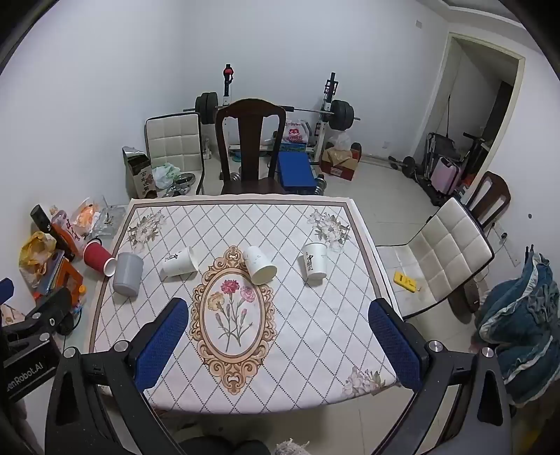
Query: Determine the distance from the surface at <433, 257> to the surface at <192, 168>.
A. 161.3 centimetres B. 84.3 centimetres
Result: A
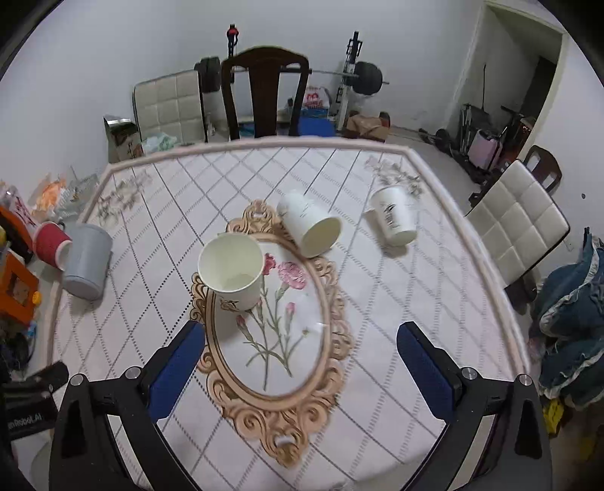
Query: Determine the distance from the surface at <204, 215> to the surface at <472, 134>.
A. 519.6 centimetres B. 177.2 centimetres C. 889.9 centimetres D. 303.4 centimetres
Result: D
